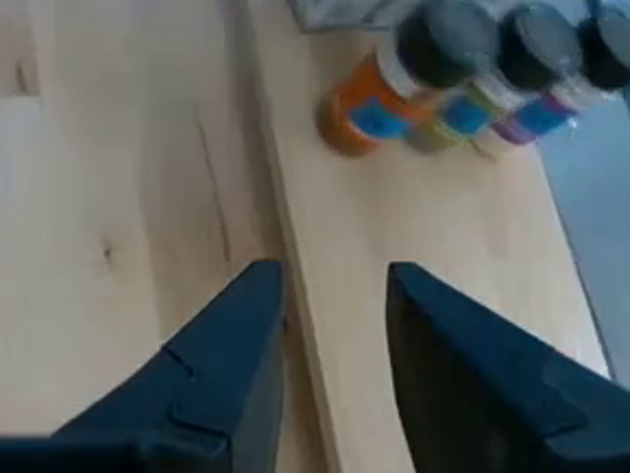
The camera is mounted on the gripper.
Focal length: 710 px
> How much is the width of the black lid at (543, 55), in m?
0.04 m
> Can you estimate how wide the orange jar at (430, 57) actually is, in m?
0.04 m
